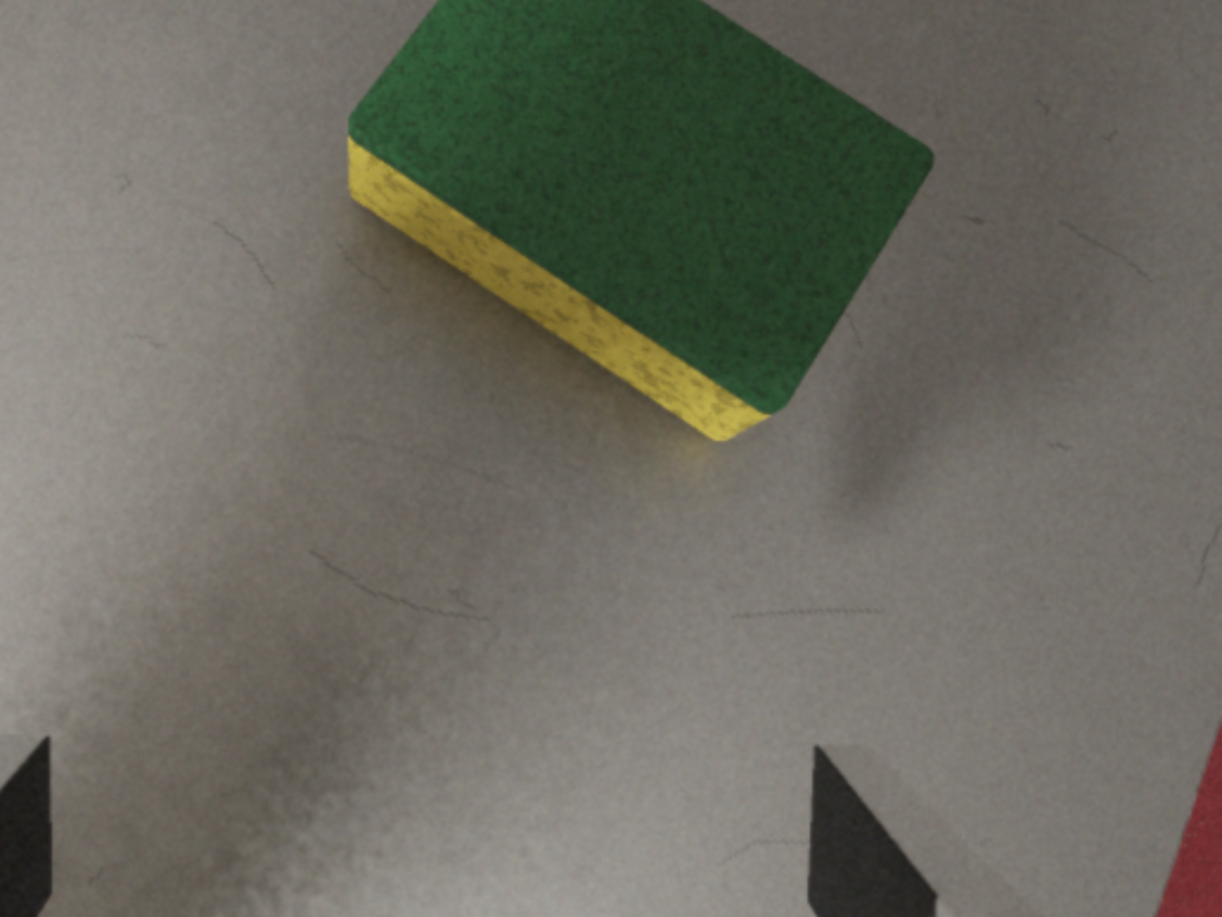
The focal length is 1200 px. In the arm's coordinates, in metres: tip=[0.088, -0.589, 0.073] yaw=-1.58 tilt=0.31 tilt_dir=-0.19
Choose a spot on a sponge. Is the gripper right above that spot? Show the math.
Sponge: at (633, 169)
Spot straight below the gripper: (412, 765)
Offset right in the image ~ 0.039 m
Offset up in the image ~ 0.113 m
Image right, in the arm's axes = (cos(yaw), sin(yaw)) = (cos(-1.58), sin(-1.58)) = (-0.009, -1.000)
Image up, in the arm's axes = (-sin(yaw), cos(yaw)) = (1.000, -0.009)
Move = offset right * image right + offset up * image up = 0.039 * (-0.009, -1.000) + 0.113 * (1.000, -0.009) = (0.113, -0.040) m
Target = tip + move = (0.088, -0.589) + (0.113, -0.040) = (0.201, -0.629) m
Length of the move = sqrt(0.113**2 + (-0.040)**2) = 0.120 m
Lined up (within 0.02 m)? 0.120 >= 0.02, so no
